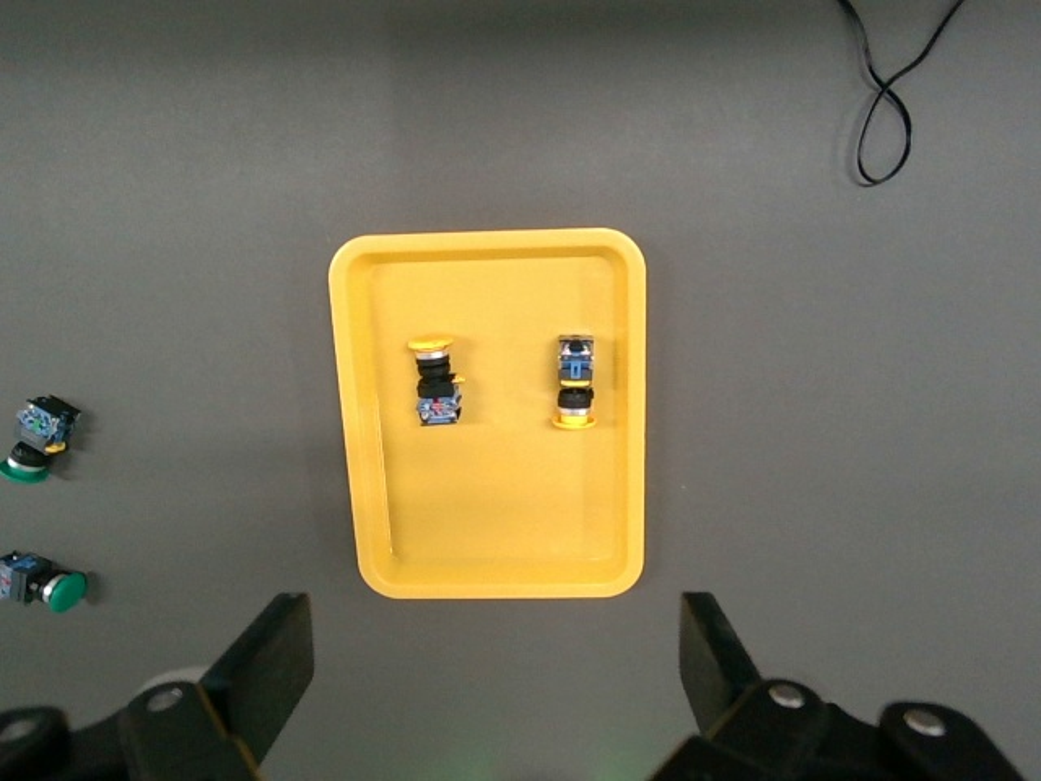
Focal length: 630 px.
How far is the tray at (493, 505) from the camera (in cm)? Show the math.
Real size ≈ 33.4 cm
Edge pixels: (487, 233), (492, 597)
Size in pixels = √((492 − 487)² + (597 − 233)²) = 364 px
Distance from the camera = focal length × real size ÷ size in pixels = 630 × 33.4 ÷ 364 = 57.8 cm
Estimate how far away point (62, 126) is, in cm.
54.2
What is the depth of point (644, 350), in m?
0.530
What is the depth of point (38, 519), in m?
0.630
